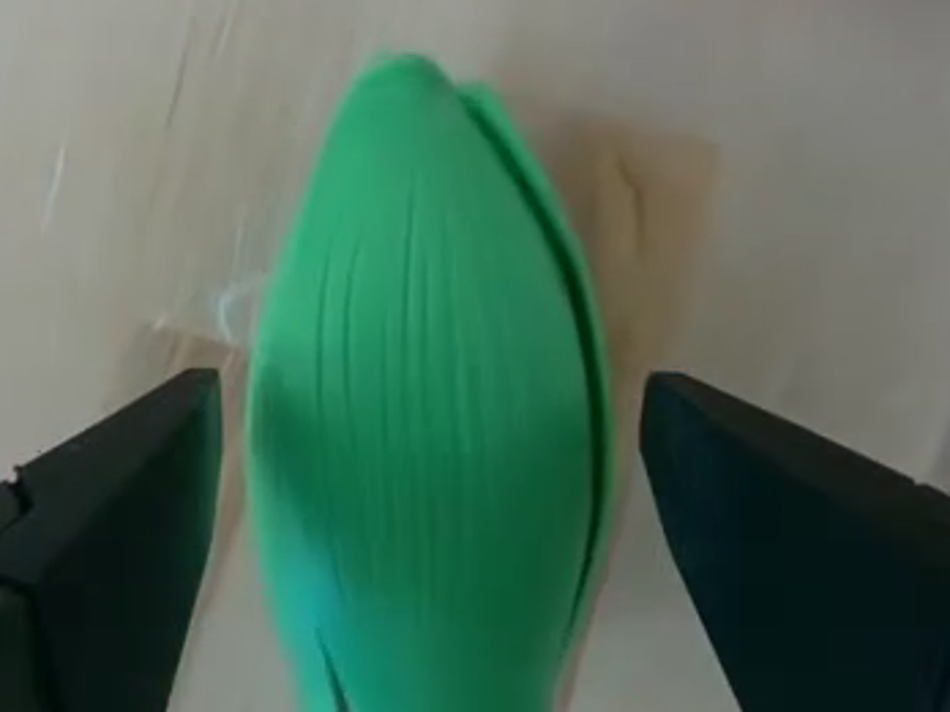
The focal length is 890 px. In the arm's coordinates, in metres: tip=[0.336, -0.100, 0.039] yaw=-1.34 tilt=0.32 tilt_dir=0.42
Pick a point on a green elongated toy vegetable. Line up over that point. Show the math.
Green elongated toy vegetable: at (429, 366)
Going straight down, the gripper lands at: (436, 408)
Offset right in the image ≈ -0.001 m
Offset up in the image ≈ 0.005 m
Image right, in the arm's axes = (cos(yaw), sin(yaw)) = (cos(-1.34), sin(-1.34)) = (0.229, -0.973)
Image up, in the arm's axes = (-sin(yaw), cos(yaw)) = (0.973, 0.229)
Move = offset right × image right + offset up × image up = -0.001 × (0.229, -0.973) + 0.005 × (0.973, 0.229) = (0.005, 0.002) m
Goal = tip + move = (0.336, -0.100) + (0.005, 0.002) = (0.341, -0.098) m
Length of the move = √(0.005² + 0.002²) = 0.005 m
Already lined up (within 0.02 m)? 0.005 < 0.02, so yes
